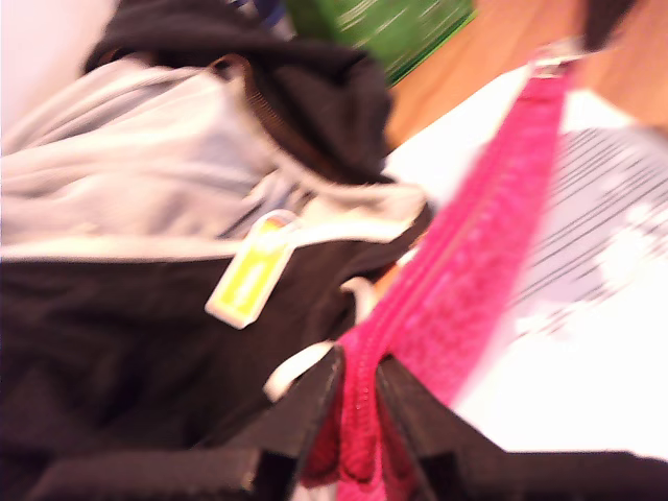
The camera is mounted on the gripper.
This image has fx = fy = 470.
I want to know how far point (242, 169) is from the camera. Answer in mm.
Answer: 404 millimetres
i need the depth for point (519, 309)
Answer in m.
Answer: 0.330 metres
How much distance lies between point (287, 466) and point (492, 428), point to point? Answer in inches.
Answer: 10.1 inches
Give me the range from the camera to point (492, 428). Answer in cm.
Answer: 29.4 centimetres
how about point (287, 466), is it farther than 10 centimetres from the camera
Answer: no
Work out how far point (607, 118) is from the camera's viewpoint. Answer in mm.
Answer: 394 millimetres
